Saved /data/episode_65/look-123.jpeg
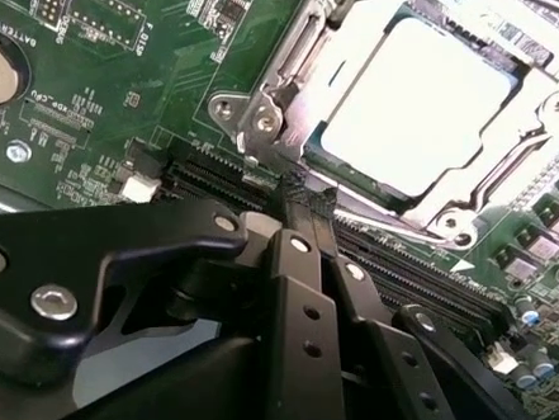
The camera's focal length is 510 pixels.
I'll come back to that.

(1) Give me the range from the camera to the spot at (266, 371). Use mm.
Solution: It's 74 mm away.
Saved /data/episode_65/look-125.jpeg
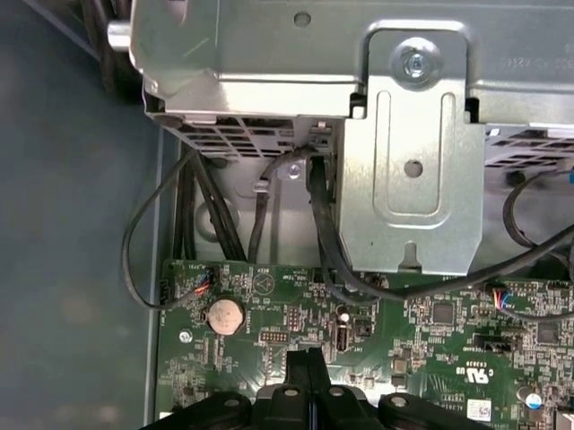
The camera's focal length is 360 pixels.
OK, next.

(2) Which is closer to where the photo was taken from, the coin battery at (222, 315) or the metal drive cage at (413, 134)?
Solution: Closer: the metal drive cage
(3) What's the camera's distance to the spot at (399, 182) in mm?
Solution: About 122 mm from the camera.
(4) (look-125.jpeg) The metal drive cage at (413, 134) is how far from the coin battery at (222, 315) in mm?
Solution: Approximately 139 mm.
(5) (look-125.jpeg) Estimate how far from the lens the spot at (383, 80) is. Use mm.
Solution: Somewhere near 123 mm.
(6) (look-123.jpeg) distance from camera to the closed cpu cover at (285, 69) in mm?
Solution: Maybe 141 mm.
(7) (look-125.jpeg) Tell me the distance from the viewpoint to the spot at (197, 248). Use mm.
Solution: About 225 mm from the camera.
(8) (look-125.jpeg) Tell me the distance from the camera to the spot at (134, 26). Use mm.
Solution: It's 67 mm away.
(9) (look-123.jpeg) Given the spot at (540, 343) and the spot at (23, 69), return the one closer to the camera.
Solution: The spot at (23, 69), it seems.
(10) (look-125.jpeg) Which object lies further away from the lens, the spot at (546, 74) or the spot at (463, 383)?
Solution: I'd go with the spot at (463, 383).
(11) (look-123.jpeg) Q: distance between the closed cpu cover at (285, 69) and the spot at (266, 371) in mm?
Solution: 92 mm or so.
